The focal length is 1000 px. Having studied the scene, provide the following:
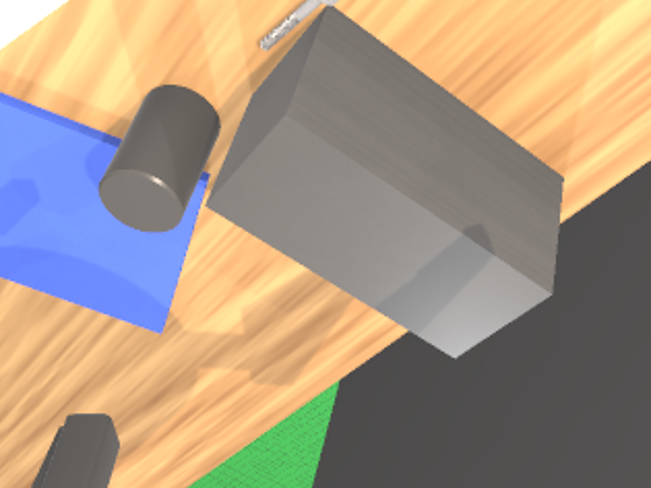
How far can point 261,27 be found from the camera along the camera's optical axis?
0.269 metres

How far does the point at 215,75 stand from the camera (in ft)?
0.930

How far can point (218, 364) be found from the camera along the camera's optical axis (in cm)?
38.5

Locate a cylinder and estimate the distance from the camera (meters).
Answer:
[160, 160], 0.269 meters

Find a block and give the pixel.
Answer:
[391,189]

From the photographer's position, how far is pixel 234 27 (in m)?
0.271

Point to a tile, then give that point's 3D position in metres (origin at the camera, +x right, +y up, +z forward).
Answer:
(40, 203), at (-0.091, 0.012, 0.332)

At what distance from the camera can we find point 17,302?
384mm

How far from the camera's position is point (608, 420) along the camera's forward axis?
0.670 m
